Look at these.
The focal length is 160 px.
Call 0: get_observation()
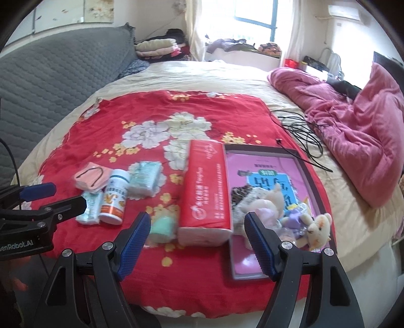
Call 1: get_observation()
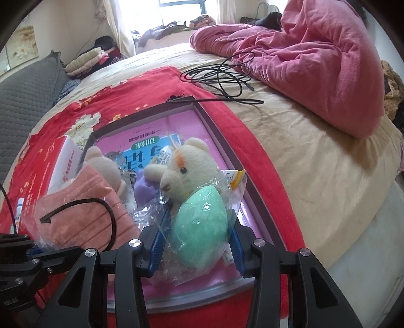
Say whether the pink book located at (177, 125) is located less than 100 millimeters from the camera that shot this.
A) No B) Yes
A)
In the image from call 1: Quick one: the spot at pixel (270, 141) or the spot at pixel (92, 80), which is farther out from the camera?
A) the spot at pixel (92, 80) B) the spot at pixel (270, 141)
A)
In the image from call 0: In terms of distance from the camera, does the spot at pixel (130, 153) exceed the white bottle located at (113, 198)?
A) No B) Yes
B)
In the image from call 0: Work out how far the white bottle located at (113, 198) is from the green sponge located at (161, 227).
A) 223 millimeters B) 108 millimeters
B)
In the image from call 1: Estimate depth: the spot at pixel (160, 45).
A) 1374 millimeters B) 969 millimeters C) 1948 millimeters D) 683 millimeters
C)
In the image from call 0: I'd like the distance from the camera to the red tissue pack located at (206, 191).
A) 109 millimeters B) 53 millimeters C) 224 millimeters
C)
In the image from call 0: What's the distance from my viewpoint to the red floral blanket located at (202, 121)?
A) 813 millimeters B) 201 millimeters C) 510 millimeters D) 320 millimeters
C)
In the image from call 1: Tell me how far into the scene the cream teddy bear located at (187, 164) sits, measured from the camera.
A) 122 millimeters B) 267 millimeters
A)
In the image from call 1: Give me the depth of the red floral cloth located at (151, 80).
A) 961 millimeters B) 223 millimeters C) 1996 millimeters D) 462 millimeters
D)
